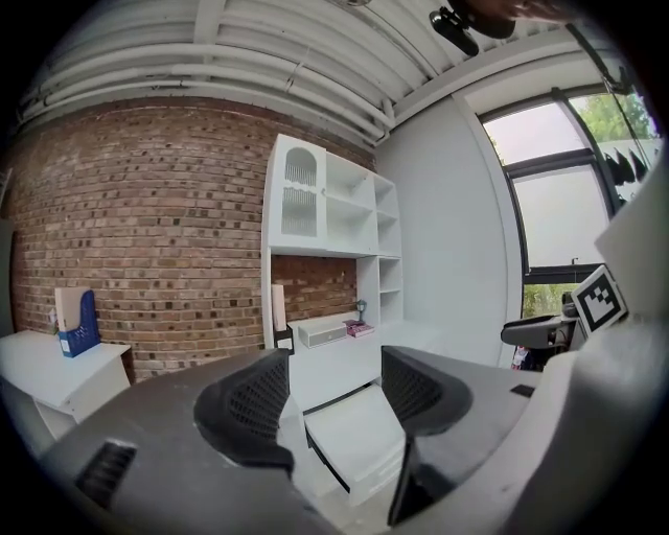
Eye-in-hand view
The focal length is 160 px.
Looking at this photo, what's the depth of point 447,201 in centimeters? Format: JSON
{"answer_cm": 101}
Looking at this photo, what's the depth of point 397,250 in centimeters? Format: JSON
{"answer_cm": 123}
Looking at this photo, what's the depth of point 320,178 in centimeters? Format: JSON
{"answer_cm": 82}
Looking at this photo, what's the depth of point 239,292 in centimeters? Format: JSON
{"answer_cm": 85}
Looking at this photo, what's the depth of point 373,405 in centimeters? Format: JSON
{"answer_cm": 54}
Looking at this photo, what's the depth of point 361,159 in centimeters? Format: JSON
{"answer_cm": 152}
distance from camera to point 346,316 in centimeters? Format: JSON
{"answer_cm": 116}
